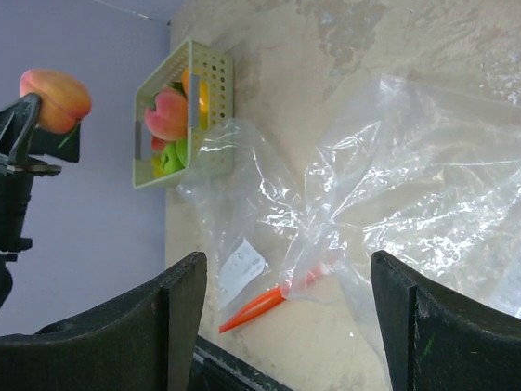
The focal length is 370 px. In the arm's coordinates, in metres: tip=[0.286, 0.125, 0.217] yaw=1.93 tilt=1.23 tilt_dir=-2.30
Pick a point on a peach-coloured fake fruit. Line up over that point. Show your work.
Peach-coloured fake fruit: at (65, 97)
Where the gripper would land: (506, 254)
Gap right in the image ≈ -0.368 m
Gap up in the image ≈ 0.187 m
Image right, in the arm's axes = (cos(yaw), sin(yaw)) = (cos(1.93), sin(1.93)) = (-0.352, 0.936)
Image up, in the arm's axes = (-sin(yaw), cos(yaw)) = (-0.936, -0.352)
Move = gap right × image right + gap up × image up = -0.368 × (-0.352, 0.936) + 0.187 × (-0.936, -0.352) = (-0.045, -0.410) m
Target = tip + move = (0.286, 0.125) + (-0.045, -0.410) = (0.241, -0.285) m
Length of the move = √((-0.045)² + (-0.410)²) = 0.412 m
Already lined up (within 0.02 m)? 0.412 ≥ 0.02, so no
